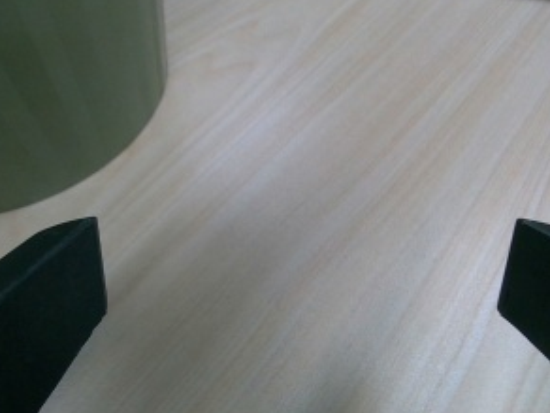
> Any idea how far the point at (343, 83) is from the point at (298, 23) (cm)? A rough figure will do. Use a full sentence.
The vector from the point at (343, 83) to the point at (298, 23) has a length of 5 cm.
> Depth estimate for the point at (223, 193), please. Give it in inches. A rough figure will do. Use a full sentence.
The distance between the lens and the point at (223, 193) is 7 in.
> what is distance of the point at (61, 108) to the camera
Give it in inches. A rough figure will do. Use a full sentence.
In this image, the depth of the point at (61, 108) is roughly 6 in.
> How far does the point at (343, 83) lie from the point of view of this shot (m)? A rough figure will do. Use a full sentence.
The point at (343, 83) lies at roughly 0.21 m from the camera.
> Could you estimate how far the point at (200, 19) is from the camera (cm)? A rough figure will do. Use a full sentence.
The z-distance from the camera to the point at (200, 19) is 23 cm.
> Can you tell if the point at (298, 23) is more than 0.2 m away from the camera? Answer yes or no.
yes
